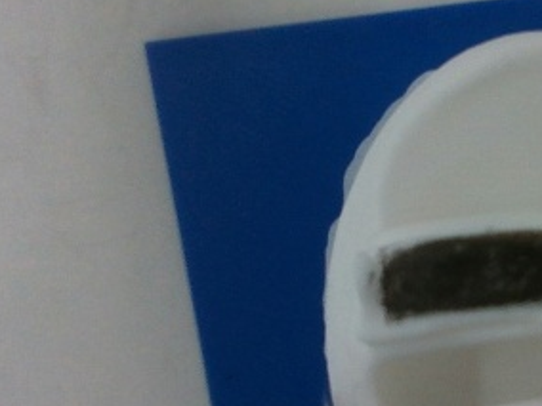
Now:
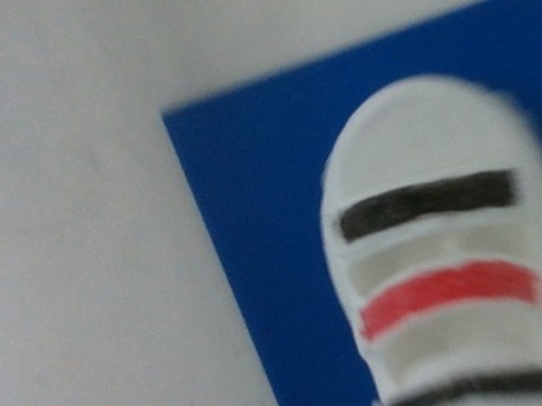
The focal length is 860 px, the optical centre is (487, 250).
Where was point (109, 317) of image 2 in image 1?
[20, 309]
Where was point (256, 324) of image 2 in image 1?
[218, 364]
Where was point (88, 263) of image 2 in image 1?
[4, 230]
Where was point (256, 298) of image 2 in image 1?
[225, 328]
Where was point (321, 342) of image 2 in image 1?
out of view
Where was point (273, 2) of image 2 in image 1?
out of view
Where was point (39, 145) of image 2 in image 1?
out of view
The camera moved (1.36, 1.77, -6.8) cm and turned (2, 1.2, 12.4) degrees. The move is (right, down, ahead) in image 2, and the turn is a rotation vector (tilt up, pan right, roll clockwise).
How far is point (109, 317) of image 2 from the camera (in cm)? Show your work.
In image 1: (20, 309)
Lens distortion: small
With the camera's turn undone = (20, 309) rotated by (-2, -1.2, -12.4) degrees = (21, 443)
Disparity in y = 443 − 317 = 126 px
Pixels from centre = 443 − 250 = 193 px
Depth = (focal length × move down − pixels from centre × move ahead) / disparity = (860 × 1.77 − 193 × (-6.8)) / 126 = (1522.2 − (-1312.4)) / 126 = 2834.6 / 126 = 22.5 cm
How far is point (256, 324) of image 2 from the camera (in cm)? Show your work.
In image 1: (218, 364)
Lens distortion: small
With the camera's turn undone = (218, 364) rotated by (-2, -1.2, -12.4) degrees = (231, 453)
Disparity in y = 453 − 324 = 129 px
Pixels from centre = 453 − 250 = 203 px
Depth = (focal length × move down − pixels from centre × move ahead) / disparity = (860 × 1.77 − 203 × (-6.8)) / 129 = (1522.2 − (-1380.4)) / 129 = 2902.6 / 129 = 22.5 cm
